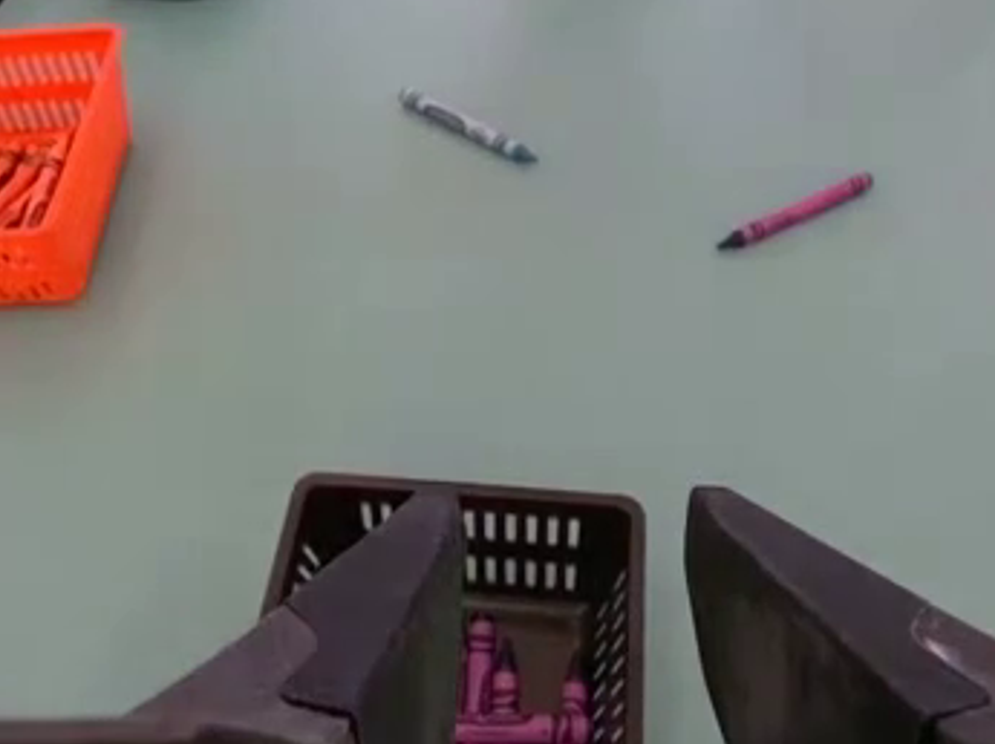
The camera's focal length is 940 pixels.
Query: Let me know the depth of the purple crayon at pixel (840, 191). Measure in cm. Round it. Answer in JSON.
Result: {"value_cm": 48}
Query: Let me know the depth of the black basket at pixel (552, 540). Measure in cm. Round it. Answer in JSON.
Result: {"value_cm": 31}
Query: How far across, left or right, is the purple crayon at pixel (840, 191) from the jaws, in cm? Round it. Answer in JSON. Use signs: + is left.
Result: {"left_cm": -17}
